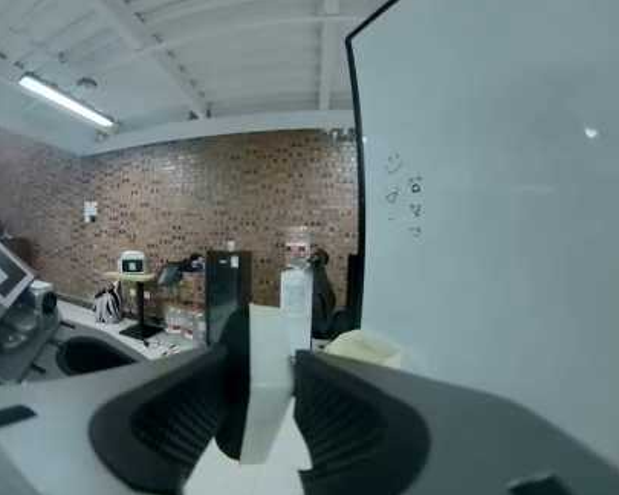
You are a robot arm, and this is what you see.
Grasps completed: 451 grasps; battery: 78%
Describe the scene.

This is an indoor room with a brick wall, a white ceiling and a lit tube light. A large whiteboard fills the right side, and a water dispenser stands near the back wall beside a tall dark cabinet-like object. The dark gripper fingers are in the foreground with a pale object between them.

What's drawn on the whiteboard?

There are a few small dark hand-drawn marks, including little triangle-like shapes.

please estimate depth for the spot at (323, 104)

2.46m.

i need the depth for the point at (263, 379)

0.09m.

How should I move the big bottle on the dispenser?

Lift it upright with both hands.

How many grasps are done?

451 grasps

